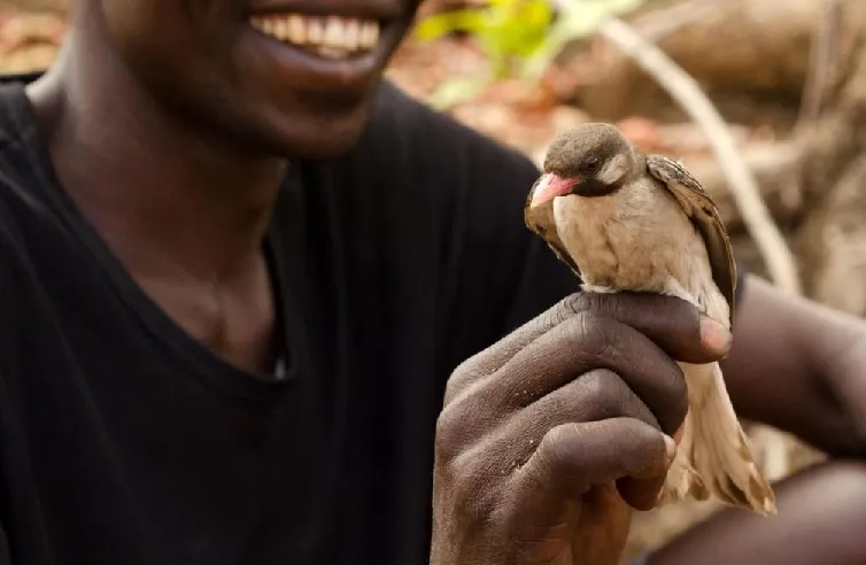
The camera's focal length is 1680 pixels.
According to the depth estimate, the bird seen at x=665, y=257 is 60.9 centimeters from the camera.
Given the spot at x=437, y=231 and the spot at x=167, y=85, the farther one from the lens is the spot at x=437, y=231.
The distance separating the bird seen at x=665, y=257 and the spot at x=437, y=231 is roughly 23.2 centimeters.
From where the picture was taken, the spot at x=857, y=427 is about 79.1 centimeters away.
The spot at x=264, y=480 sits 74.1 centimeters from the camera.
